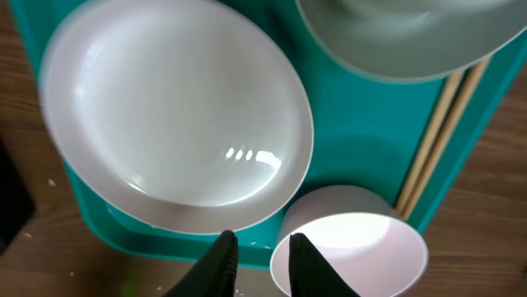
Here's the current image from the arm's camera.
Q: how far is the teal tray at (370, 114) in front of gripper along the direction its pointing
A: 10.8 centimetres ahead.
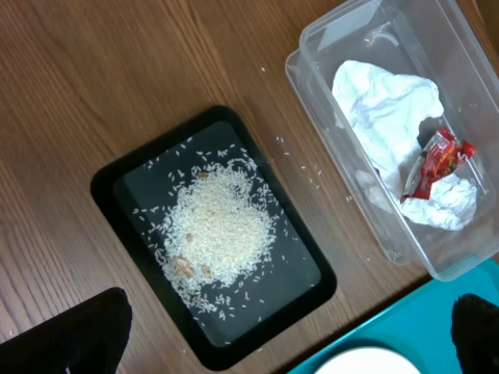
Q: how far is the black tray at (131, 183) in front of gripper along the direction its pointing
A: 29.8 centimetres ahead.
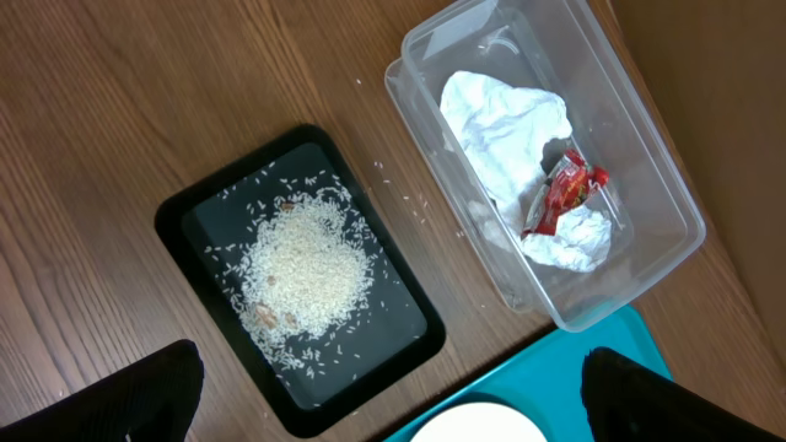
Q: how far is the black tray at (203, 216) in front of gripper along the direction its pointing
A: 29.8 centimetres ahead.
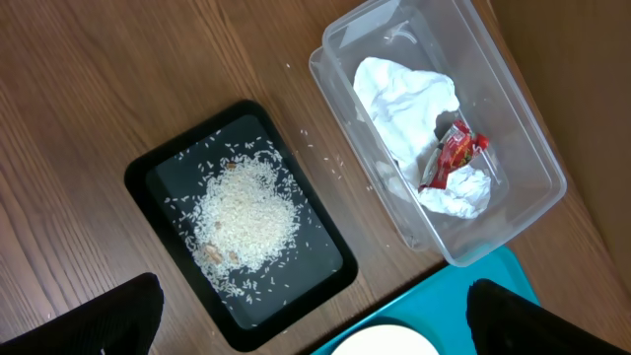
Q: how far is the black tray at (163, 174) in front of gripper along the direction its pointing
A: 29.8 centimetres ahead.
